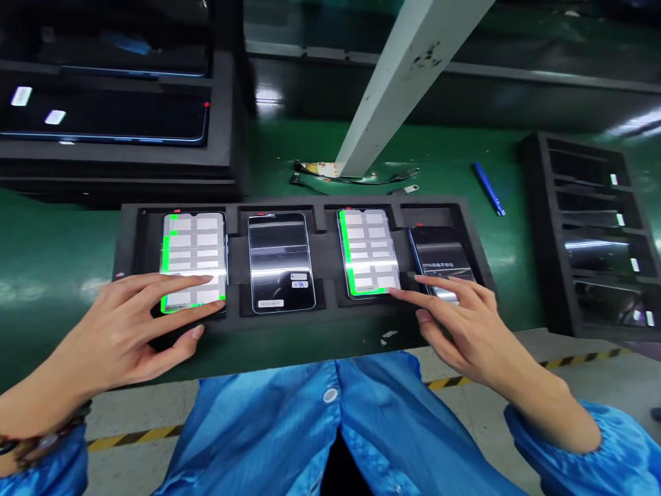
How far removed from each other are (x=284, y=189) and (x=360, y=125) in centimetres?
14.7

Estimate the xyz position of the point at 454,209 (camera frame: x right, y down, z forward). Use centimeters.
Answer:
(20.1, -8.5, 36.1)

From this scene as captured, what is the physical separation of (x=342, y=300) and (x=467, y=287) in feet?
0.48

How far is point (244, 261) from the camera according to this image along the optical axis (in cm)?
27.7

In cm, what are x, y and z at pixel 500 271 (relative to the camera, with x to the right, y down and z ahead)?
(28.1, 5.2, 37.1)

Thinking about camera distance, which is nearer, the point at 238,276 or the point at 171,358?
the point at 171,358

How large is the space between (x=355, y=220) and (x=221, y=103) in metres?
0.23

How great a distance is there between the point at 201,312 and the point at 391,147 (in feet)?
1.53

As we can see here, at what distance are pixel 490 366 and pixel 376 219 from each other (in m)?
0.24

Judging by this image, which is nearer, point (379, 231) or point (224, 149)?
point (224, 149)

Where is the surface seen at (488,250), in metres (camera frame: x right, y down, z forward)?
(0.269, 0.006, 0.382)

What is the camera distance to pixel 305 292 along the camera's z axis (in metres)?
0.28

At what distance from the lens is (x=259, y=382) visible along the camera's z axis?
0.34m

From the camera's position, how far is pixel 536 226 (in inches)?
15.84

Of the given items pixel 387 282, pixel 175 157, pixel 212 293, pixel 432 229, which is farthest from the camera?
pixel 432 229

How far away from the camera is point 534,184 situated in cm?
42.7

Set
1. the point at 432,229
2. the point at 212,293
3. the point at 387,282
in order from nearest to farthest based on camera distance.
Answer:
the point at 212,293, the point at 387,282, the point at 432,229

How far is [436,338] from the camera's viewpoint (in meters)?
0.23

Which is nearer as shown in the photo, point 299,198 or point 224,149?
point 224,149

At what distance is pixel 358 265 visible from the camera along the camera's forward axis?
299mm

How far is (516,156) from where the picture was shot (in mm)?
448

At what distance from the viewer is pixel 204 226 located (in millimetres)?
270

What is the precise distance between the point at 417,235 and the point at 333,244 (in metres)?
0.13
